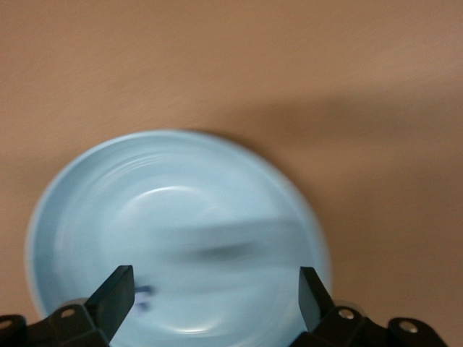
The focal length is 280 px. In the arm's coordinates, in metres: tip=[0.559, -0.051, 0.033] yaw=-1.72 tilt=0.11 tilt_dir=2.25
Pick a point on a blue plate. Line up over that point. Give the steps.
Blue plate: pixel (215, 233)
Where the gripper would land: (223, 255)
Gap right in the image ≈ -0.005 m
Gap up in the image ≈ 0.017 m
Image right, in the arm's axes = (cos(yaw), sin(yaw)) = (cos(-1.72), sin(-1.72)) = (-0.149, -0.989)
Image up, in the arm's axes = (-sin(yaw), cos(yaw)) = (0.989, -0.149)
Move = gap right * image right + gap up * image up = -0.005 * (-0.149, -0.989) + 0.017 * (0.989, -0.149) = (0.018, 0.002) m
Goal = tip + move = (0.559, -0.051) + (0.018, 0.002) = (0.577, -0.049) m
Length of the move = sqrt(0.018^2 + 0.002^2) = 0.018 m
Lined up already (within 0.02 m)? 0.018 < 0.02, so yes
